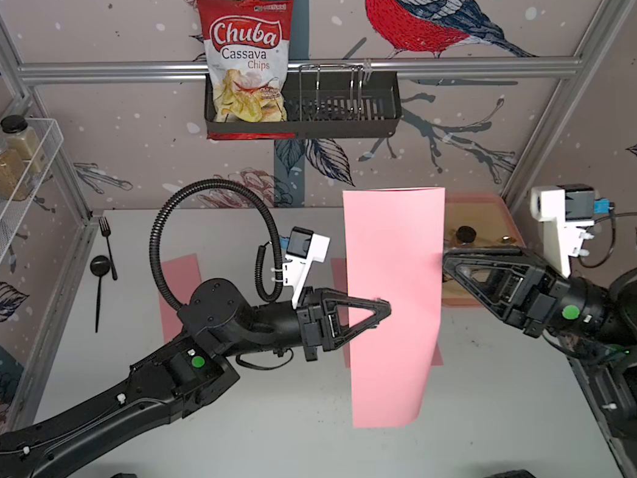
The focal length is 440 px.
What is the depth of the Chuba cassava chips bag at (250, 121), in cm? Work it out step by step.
Endpoints: (215, 121), (286, 121)
Physical span ≈ 14.4 cm
Apparent span = 286 - 215 = 71 px
Distance = focal length × physical span / apparent span = 440 × 14.4 / 71 = 89.2 cm
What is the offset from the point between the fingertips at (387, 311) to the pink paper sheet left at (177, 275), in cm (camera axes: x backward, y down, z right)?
-58.2, -0.4, -37.4
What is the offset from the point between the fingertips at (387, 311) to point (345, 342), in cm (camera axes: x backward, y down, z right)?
0.4, 3.6, -5.1
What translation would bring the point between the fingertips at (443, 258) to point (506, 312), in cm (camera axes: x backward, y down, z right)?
3.2, 5.3, 5.1
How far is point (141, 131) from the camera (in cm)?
110.1
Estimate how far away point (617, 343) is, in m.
0.437
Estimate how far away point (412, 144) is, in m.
1.156
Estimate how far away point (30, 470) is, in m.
0.411
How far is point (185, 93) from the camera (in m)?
1.027
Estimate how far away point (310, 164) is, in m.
1.194
